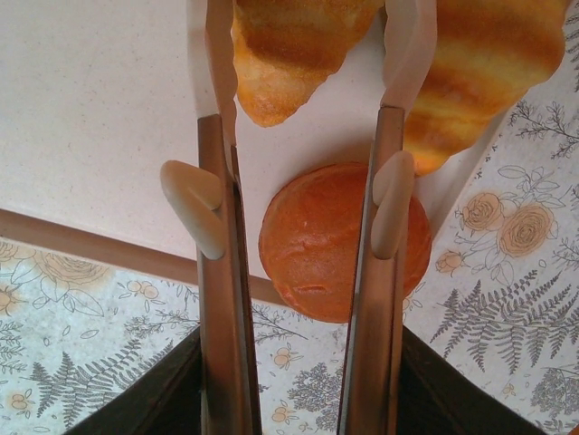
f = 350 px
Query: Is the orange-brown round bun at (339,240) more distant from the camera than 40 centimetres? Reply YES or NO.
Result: NO.
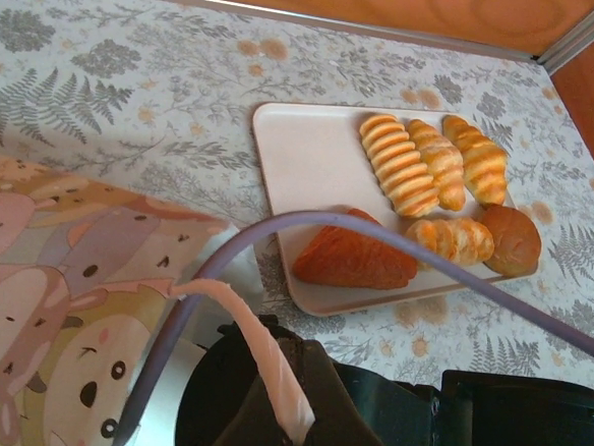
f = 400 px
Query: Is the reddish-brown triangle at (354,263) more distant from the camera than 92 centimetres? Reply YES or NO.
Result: NO.
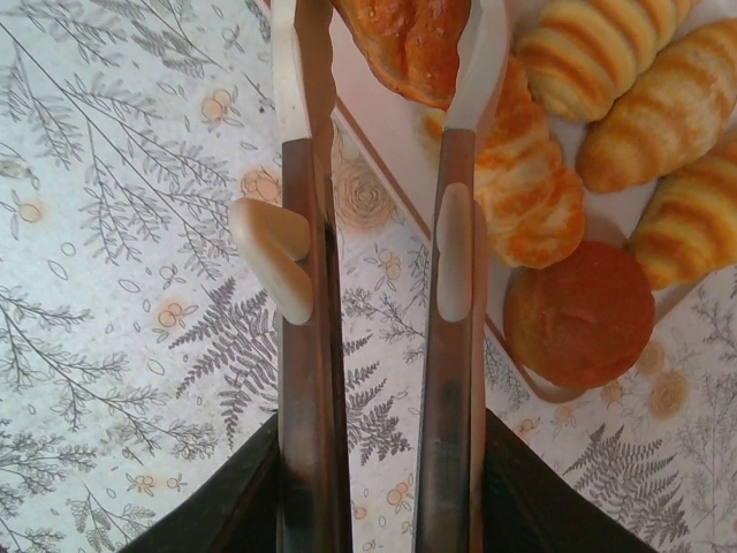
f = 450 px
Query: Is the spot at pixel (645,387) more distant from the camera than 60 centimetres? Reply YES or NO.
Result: NO.
